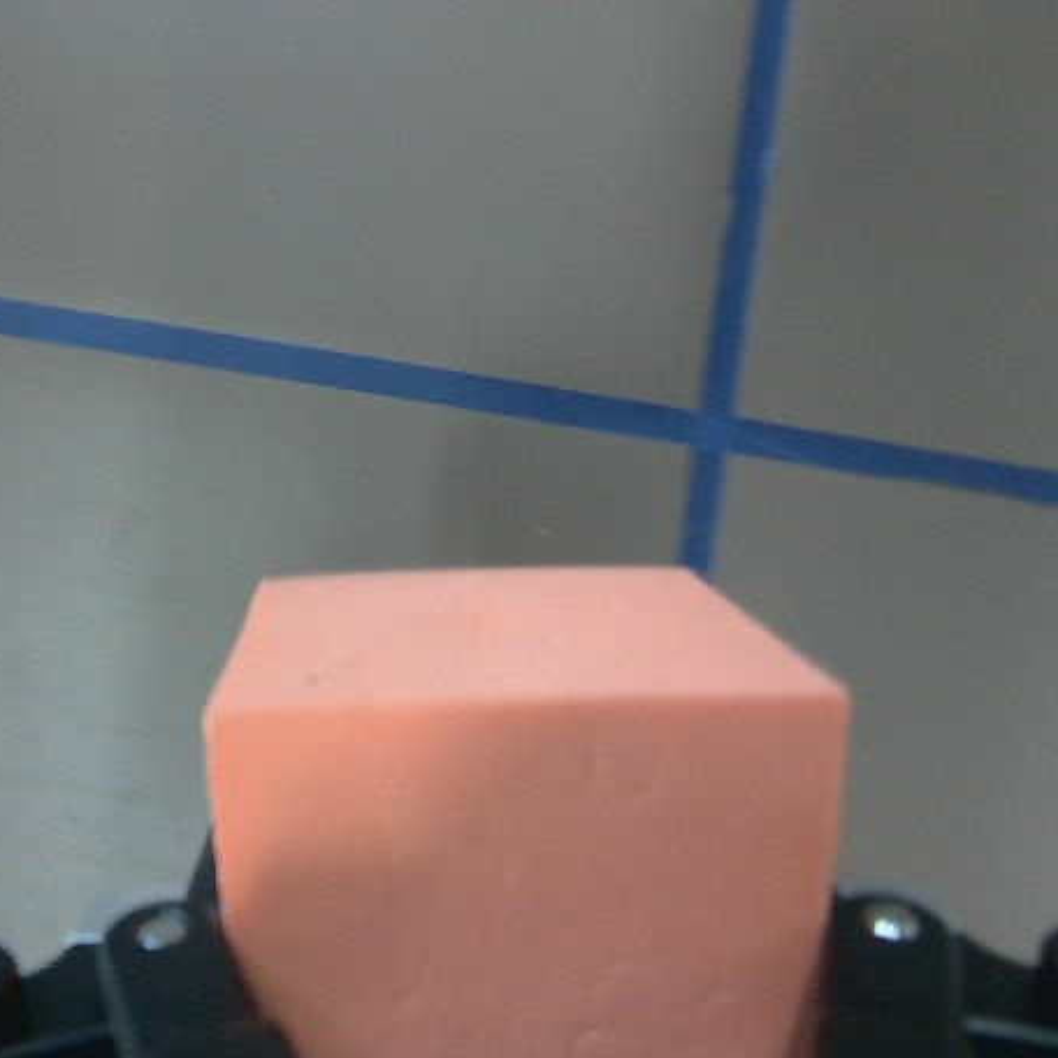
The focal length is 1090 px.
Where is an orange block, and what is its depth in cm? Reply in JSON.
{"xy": [527, 801], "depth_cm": 10.8}
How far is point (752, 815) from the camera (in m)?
0.108
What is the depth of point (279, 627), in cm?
13.3
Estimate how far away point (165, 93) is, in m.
0.275
